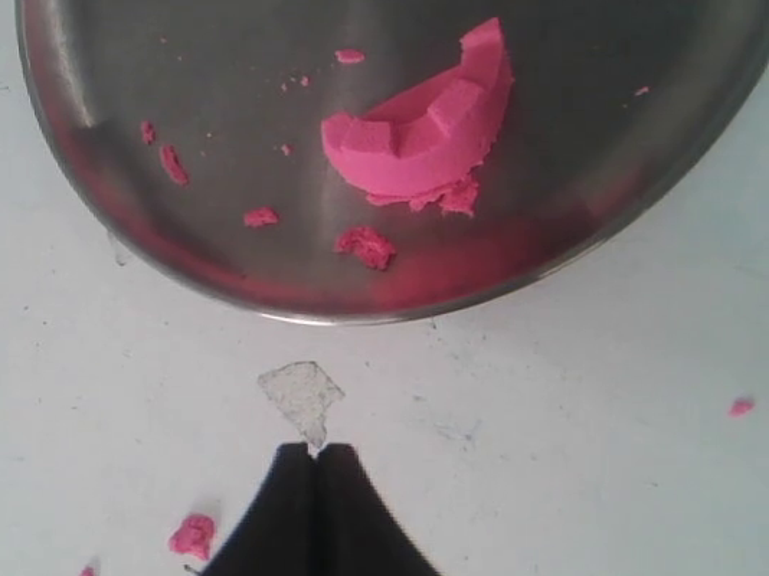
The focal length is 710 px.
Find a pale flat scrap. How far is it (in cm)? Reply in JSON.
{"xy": [303, 398], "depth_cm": 24.2}
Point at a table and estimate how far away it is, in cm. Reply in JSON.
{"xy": [20, 426], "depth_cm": 27.3}
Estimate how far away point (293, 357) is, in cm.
24.4
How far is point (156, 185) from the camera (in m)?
0.259
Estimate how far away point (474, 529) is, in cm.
22.2
